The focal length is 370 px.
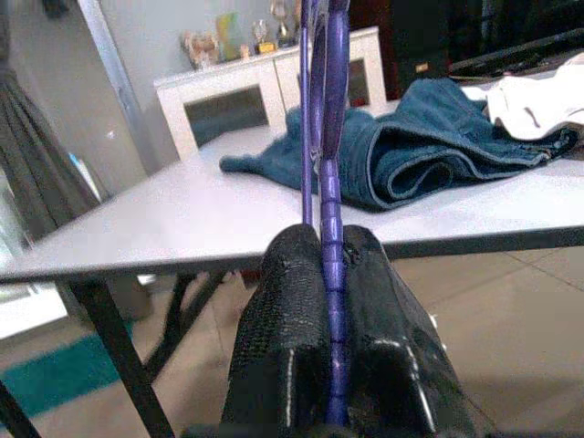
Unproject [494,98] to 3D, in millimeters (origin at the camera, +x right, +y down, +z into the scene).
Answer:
(244, -150, 450)

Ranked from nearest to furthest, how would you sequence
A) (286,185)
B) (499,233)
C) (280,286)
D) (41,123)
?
(280,286), (499,233), (286,185), (41,123)

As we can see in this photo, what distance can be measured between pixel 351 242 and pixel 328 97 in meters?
0.031

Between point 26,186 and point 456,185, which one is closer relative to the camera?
point 456,185

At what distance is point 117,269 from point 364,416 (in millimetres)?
359

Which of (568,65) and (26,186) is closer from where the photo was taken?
(568,65)

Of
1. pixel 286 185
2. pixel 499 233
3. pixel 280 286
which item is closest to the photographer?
pixel 280 286

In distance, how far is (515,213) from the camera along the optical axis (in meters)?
0.275

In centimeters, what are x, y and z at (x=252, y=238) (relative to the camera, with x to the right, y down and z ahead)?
(-4.1, 1.8, 34.6)

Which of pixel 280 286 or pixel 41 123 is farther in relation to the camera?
pixel 41 123

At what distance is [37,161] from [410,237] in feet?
4.699

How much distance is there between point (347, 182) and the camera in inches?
13.25

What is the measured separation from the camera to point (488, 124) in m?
0.428

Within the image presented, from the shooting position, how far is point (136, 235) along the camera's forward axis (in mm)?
432

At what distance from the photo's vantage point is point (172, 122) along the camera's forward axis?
1127mm

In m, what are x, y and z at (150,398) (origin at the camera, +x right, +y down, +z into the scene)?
(-0.248, 0.303, 0.620)

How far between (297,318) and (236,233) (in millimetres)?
312

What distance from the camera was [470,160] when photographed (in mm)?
326

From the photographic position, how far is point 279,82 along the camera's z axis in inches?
46.84

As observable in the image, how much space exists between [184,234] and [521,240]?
0.311 meters

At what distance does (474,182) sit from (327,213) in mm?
313

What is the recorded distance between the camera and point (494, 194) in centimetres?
31.3

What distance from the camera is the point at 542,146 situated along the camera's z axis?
353mm
